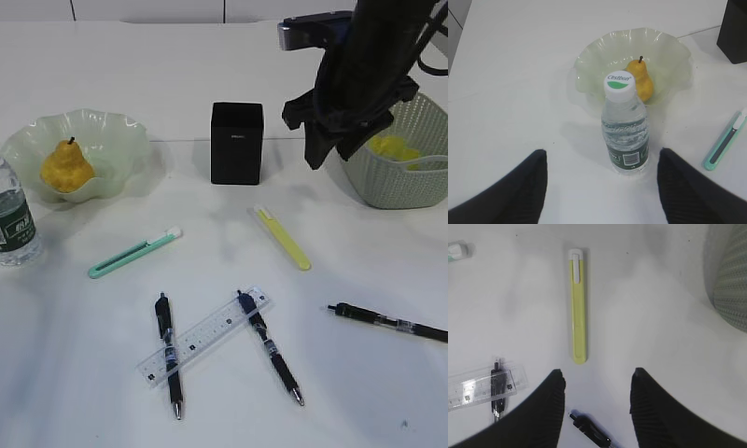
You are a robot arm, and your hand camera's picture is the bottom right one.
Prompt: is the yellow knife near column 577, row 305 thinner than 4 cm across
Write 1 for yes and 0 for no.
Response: 1

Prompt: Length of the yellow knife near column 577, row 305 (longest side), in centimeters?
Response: It comes to about 12.7 cm.

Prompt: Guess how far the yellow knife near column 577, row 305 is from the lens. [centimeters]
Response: Somewhere near 25.1 cm.

